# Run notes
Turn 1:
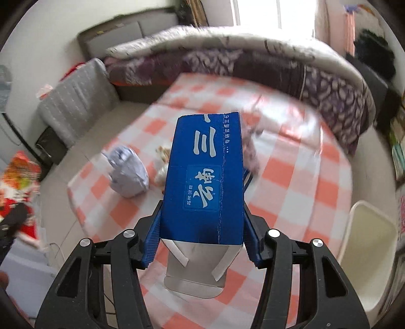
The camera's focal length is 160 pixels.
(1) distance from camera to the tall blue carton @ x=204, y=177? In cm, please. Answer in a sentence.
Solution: In this image, the depth of the tall blue carton @ x=204, y=177 is roughly 10 cm.
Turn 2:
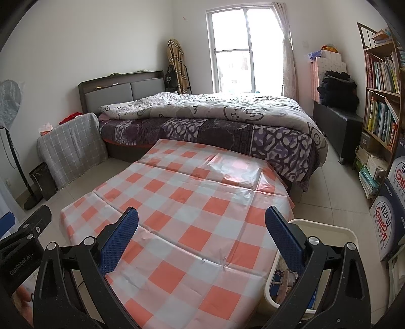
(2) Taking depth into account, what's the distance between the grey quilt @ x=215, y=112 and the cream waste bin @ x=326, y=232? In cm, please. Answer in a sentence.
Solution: A string stretched from the grey quilt @ x=215, y=112 to the cream waste bin @ x=326, y=232 would measure 73 cm.
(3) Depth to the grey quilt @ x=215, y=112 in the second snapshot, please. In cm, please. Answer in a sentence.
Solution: Along the camera's viewing axis, the grey quilt @ x=215, y=112 in the second snapshot is 79 cm out.
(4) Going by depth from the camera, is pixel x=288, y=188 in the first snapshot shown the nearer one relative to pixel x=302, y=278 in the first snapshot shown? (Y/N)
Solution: N
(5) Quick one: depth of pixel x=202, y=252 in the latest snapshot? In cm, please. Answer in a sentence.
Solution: Looking through the camera, pixel x=202, y=252 in the latest snapshot is about 29 cm away.
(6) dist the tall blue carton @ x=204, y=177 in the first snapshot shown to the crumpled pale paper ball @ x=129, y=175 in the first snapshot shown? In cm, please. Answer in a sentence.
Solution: distance from the tall blue carton @ x=204, y=177 in the first snapshot shown to the crumpled pale paper ball @ x=129, y=175 in the first snapshot shown is roughly 19 cm
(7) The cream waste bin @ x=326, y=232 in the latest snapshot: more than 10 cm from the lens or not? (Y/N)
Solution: Y
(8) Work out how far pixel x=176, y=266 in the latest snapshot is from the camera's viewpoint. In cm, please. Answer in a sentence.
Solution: The distance from the camera to pixel x=176, y=266 in the latest snapshot comes out to 26 cm.
